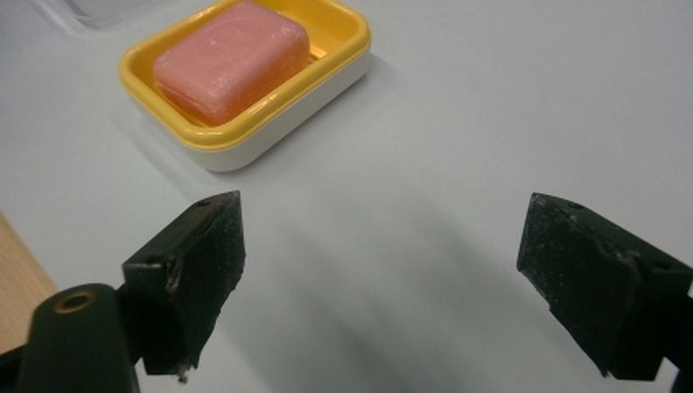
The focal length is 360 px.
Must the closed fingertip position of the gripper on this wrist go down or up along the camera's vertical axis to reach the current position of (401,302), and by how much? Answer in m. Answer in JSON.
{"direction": "down", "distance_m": 0.042}

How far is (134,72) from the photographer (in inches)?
7.65

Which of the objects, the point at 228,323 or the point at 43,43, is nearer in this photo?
the point at 228,323

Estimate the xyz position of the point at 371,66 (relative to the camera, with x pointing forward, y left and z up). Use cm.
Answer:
(24.6, -1.8, 9.0)

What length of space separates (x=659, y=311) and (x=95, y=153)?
250 mm

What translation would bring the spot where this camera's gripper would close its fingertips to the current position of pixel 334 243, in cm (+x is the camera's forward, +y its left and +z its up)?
(6.6, 1.5, -1.7)

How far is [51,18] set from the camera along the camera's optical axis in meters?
0.270

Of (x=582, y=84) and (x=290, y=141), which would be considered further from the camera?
(x=582, y=84)

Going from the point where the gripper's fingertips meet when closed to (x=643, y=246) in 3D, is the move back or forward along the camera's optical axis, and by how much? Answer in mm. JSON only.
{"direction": "back", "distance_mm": 46}

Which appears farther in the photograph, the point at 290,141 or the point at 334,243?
the point at 290,141

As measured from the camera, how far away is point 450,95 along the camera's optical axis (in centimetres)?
23.2

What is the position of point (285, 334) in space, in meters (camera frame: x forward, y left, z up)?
(0.156, 0.027, -0.061)

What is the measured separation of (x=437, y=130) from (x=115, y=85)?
0.694 ft

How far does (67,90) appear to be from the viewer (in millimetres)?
230

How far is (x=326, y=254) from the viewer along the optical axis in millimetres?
175

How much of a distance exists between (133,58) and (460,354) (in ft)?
0.736

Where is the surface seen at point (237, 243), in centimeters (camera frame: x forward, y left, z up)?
(9.1, 2.8, -1.2)

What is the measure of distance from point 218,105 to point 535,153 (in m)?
0.179

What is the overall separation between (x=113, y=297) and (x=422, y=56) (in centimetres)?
24.3

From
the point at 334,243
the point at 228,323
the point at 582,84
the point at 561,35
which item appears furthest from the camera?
the point at 561,35

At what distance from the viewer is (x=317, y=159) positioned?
0.670ft

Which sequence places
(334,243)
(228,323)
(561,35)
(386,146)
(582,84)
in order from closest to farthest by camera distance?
1. (228,323)
2. (334,243)
3. (386,146)
4. (582,84)
5. (561,35)

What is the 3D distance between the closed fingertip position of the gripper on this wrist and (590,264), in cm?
5.8

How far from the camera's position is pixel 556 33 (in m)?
0.268

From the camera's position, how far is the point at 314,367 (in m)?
0.149

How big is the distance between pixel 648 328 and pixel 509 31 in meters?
0.262

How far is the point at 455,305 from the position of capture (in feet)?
0.535
